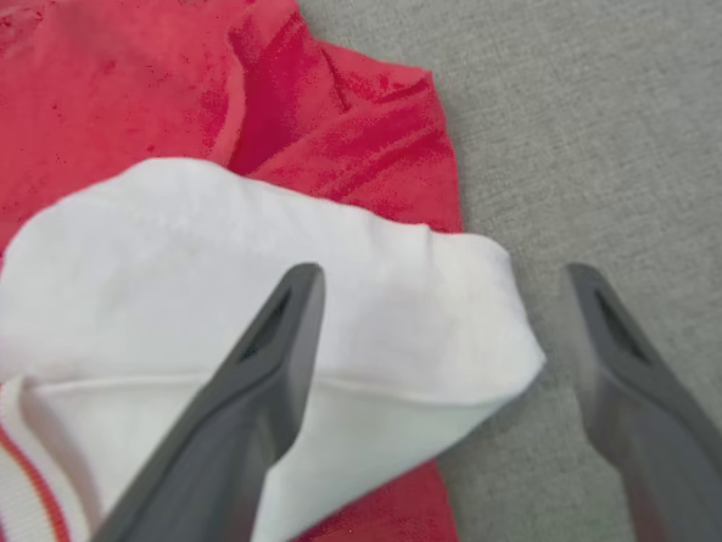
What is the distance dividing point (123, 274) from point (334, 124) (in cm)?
7.0

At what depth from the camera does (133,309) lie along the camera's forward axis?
0.419ft

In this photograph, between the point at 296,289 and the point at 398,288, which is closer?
the point at 296,289

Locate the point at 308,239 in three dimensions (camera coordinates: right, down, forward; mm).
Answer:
(-11, -7, 134)

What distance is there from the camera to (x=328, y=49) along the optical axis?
0.642 feet

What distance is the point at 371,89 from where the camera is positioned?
0.182 m

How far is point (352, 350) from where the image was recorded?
125 mm

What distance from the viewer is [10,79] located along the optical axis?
0.218m

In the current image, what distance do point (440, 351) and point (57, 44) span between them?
17.5cm

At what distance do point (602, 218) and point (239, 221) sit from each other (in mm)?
93

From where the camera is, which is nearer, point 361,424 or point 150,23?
point 361,424

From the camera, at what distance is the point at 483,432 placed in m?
0.147

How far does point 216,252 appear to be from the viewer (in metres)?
0.132

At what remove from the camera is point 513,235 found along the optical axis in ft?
0.523

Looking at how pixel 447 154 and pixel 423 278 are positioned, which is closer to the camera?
pixel 423 278

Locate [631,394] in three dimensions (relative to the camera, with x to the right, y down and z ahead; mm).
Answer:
(36, 17, 78)

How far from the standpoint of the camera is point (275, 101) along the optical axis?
0.614 feet

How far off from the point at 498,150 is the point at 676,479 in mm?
118

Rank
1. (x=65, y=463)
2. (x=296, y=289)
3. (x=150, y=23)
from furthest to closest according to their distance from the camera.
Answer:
(x=150, y=23), (x=65, y=463), (x=296, y=289)

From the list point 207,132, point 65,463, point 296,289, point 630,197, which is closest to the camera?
point 296,289

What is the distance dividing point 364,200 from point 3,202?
0.122m

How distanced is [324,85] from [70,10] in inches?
4.01

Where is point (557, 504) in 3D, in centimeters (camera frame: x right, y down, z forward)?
(4.6, 5.5, 13.7)
